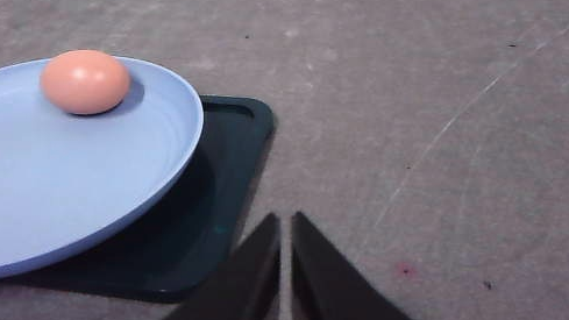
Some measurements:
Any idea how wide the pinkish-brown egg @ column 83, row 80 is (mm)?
56
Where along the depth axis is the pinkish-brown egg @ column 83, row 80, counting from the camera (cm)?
33.5
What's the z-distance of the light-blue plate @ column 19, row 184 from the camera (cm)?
30.6
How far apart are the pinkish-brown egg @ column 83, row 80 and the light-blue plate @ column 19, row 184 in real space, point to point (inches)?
2.9
